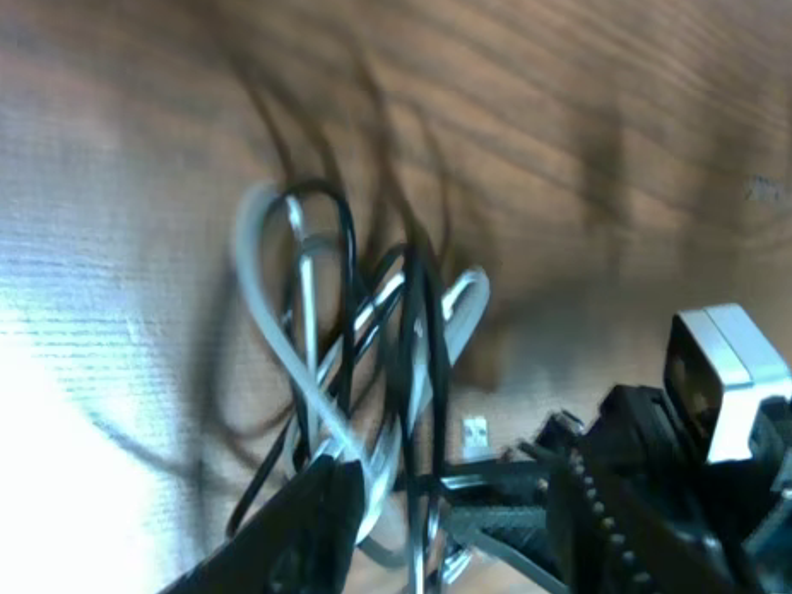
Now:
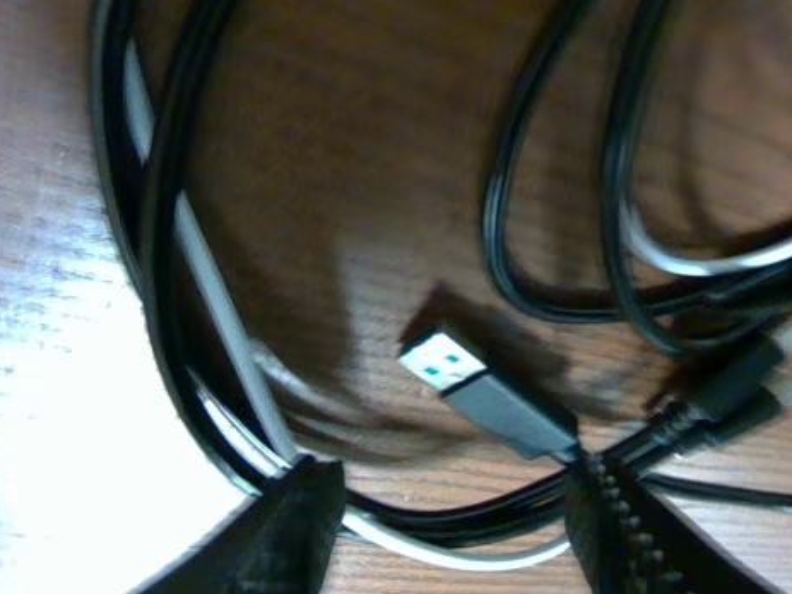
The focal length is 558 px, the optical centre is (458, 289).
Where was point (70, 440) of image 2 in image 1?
[77, 460]
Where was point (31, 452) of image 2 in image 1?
[54, 473]
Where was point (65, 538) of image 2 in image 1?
[79, 524]
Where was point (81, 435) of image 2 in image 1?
[83, 456]
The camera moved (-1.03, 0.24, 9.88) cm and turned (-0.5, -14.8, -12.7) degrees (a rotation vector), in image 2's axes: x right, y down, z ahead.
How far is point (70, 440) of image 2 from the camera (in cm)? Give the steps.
Same point in image 1: (77, 460)
Lens distortion: small
With the camera's turn undone = (77, 460) rotated by (0.5, 14.8, 12.7) degrees = (237, 371)
Parallax in x = 237 - 70 = 167 px
Pixels from centre = 237 - 458 = -221 px
Depth = (focal length * move right - pixels from centre * move ahead) / parallax = (558 * (-1.03) - (-221) * 9.88) / 167 = (-574.74 - (-2183.48)) / 167 = 1608.74 / 167 = 9.6 cm
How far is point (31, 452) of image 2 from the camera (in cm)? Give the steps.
Same point in image 1: (54, 473)
Lens distortion: small
With the camera's turn undone = (54, 473) rotated by (0.5, 14.8, 12.7) degrees = (218, 377)
Parallax in x = 218 - 31 = 187 px
Pixels from centre = 218 - 458 = -240 px
Depth = (focal length * move right - pixels from centre * move ahead) / parallax = (558 * (-1.03) - (-240) * 9.88) / 187 = (-574.74 - (-2371.2)) / 187 = 1796.46 / 187 = 9.6 cm
